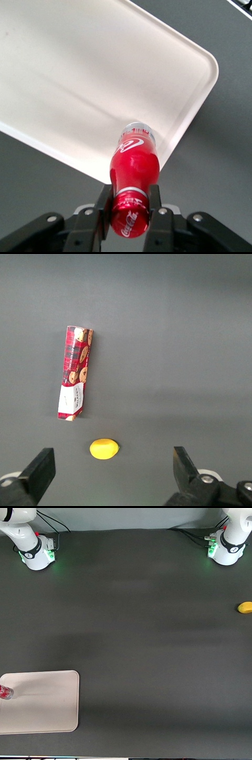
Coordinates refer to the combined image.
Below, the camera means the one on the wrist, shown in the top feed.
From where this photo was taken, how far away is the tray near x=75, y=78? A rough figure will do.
around 31 cm
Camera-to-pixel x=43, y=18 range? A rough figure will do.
around 30 cm
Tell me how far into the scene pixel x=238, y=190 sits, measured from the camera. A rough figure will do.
around 35 cm
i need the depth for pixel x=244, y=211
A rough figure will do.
around 36 cm
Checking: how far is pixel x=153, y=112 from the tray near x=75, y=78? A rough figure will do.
around 13 cm
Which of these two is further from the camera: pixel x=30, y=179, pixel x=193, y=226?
pixel x=30, y=179
